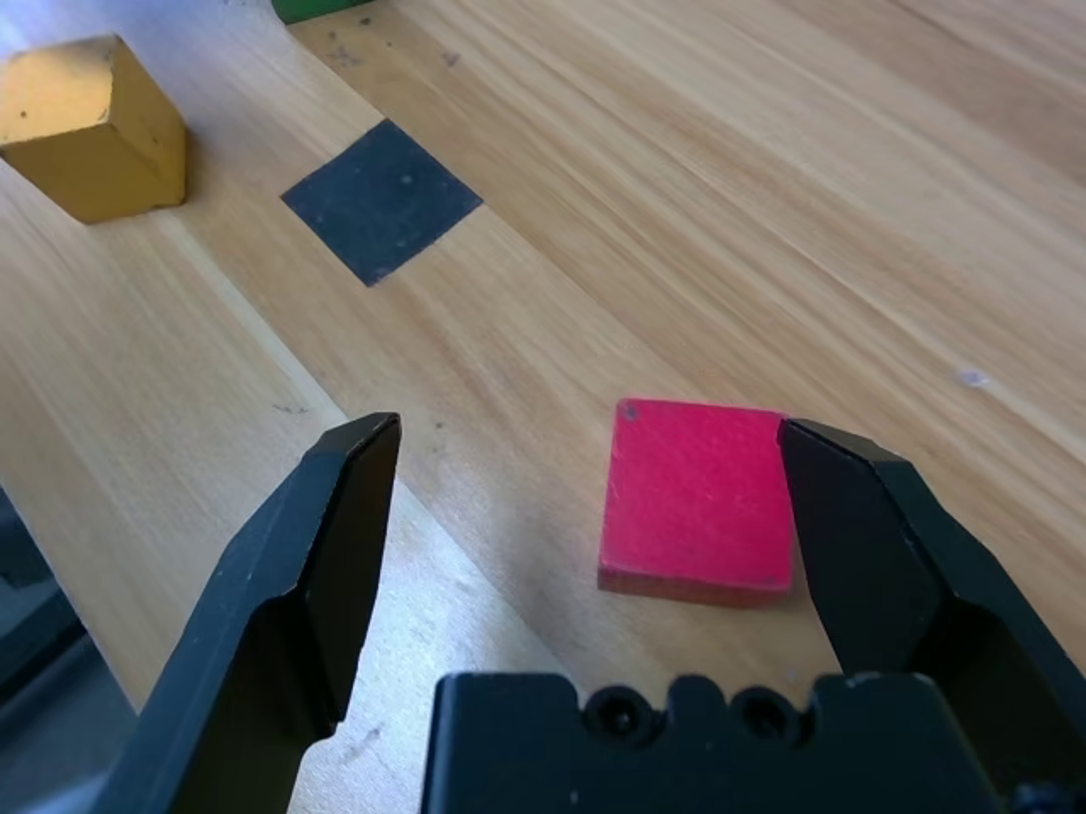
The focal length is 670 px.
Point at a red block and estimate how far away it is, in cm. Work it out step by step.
Location: (699, 518)
Opposite edges: (693, 601), (712, 405)
Span in pixels = √((712 - 693)² + (601 - 405)²) = 197 px
Actual span ≈ 4.8 cm
Distance = focal length × actual span / span in pixels = 670 × 4.8 / 197 = 16.3 cm
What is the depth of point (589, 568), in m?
0.177
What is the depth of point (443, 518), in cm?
18.6
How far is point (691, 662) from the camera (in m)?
0.165
